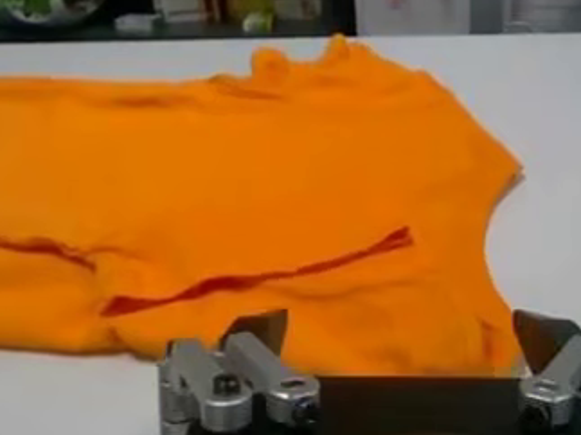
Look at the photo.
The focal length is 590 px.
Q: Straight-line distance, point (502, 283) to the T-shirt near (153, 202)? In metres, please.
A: Approx. 0.217 metres
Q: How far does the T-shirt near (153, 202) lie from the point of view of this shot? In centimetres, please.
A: Approx. 38.2 centimetres
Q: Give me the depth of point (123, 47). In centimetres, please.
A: Approx. 65.2 centimetres
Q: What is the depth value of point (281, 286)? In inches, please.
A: Approx. 11.8 inches
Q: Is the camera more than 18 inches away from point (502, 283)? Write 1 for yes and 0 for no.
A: 0
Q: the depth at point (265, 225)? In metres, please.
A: Approx. 0.345 metres
